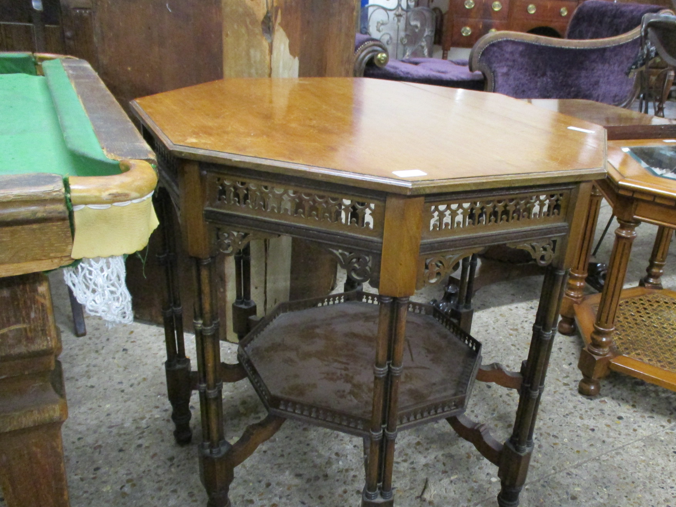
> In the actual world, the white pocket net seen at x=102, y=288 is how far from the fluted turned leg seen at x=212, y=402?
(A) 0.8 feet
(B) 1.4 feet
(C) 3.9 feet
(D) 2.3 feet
B
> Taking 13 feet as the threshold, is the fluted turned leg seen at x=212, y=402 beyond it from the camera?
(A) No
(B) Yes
A
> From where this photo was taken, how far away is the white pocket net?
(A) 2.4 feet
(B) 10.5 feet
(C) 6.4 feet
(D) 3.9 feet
D
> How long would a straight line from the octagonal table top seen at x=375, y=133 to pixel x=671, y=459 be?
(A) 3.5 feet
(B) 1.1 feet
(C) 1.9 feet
A
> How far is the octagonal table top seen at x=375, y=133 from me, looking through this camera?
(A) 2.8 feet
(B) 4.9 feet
B
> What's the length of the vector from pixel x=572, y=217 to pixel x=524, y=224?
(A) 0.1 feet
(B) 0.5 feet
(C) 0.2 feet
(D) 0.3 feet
D
